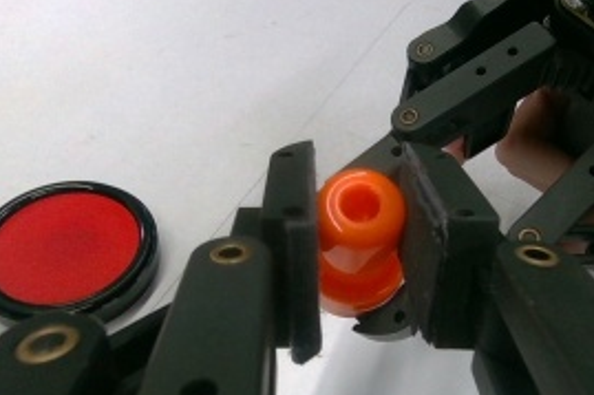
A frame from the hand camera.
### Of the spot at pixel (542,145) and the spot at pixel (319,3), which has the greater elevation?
the spot at pixel (542,145)

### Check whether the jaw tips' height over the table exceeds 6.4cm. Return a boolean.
true

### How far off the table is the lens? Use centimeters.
about 17.5cm

